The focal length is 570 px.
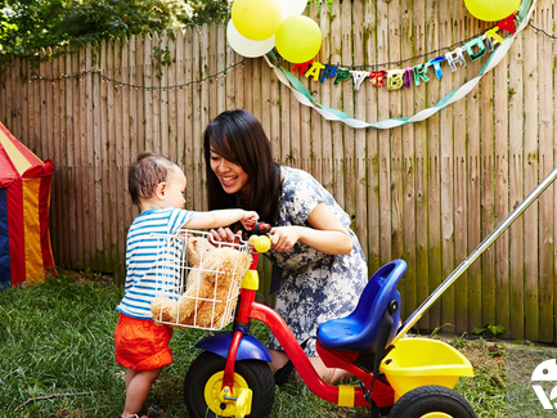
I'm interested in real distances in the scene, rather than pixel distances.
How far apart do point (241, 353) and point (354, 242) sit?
3.10 feet

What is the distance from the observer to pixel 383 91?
12.3ft

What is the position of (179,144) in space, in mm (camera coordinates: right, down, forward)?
(-808, -527, 4680)

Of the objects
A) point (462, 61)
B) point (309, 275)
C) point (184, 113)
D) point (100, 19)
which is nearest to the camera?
point (309, 275)

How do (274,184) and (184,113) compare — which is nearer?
(274,184)

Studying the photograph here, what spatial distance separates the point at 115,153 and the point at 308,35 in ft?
7.34

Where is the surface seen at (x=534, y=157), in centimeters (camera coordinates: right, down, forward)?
(154, -31, 334)

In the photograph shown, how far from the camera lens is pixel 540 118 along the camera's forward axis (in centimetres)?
332

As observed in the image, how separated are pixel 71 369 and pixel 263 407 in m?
1.23

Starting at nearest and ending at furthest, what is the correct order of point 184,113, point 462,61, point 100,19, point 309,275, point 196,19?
point 309,275
point 462,61
point 184,113
point 100,19
point 196,19

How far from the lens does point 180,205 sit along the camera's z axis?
96.7 inches

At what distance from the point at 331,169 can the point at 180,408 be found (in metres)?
2.01

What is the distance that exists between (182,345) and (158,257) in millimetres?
1309

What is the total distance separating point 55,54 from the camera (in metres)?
5.41

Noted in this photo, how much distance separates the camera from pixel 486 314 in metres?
3.55

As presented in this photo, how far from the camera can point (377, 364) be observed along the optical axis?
2.01 m

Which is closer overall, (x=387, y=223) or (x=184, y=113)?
(x=387, y=223)

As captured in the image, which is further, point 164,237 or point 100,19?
point 100,19

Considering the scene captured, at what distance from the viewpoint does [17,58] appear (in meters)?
5.69

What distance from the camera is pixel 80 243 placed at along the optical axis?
5.39m

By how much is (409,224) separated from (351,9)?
4.94 ft

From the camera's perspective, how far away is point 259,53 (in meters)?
3.97

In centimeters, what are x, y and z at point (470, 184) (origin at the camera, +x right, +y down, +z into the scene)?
(122, -15, 354)
